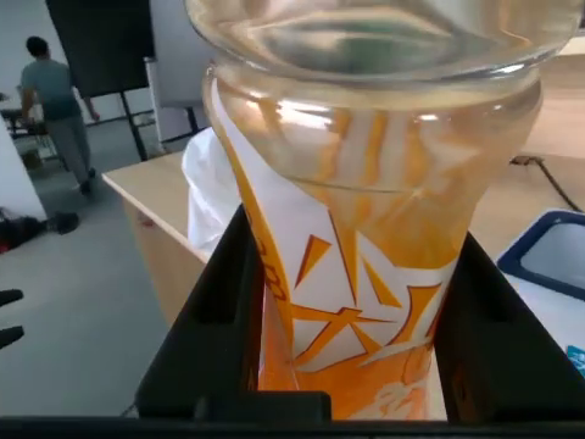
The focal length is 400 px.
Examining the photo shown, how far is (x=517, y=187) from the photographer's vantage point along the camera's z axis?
1.721 feet

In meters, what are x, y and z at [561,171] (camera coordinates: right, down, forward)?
(0.376, -0.067, 0.538)

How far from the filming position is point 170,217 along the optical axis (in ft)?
2.17

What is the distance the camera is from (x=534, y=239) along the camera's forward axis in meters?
0.29

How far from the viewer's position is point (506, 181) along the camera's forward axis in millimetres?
548

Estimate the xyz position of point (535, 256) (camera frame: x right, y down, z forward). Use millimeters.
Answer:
(173, 27, 275)

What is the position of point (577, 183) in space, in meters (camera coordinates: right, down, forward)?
(0.370, -0.047, 0.499)

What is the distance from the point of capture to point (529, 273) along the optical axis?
10.23 inches

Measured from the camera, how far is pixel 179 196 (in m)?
0.77

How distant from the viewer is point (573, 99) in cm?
55.1

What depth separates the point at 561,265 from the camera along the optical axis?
0.26 metres

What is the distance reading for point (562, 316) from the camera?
0.23 metres
